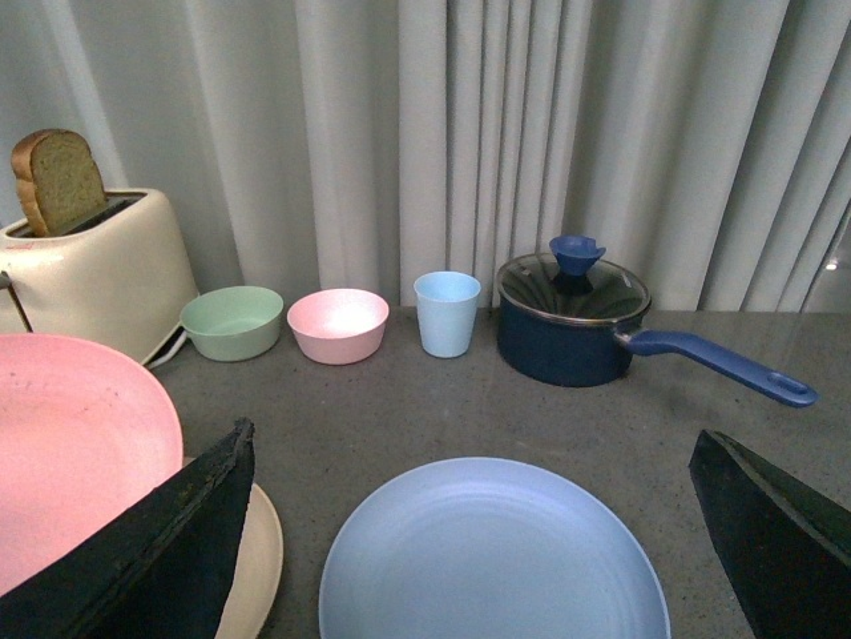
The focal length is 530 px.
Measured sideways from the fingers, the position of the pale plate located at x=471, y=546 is twenty-five millimetres right.
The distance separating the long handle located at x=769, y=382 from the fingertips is four hundred twenty-seven millimetres.
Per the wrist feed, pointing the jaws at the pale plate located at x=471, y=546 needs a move down.
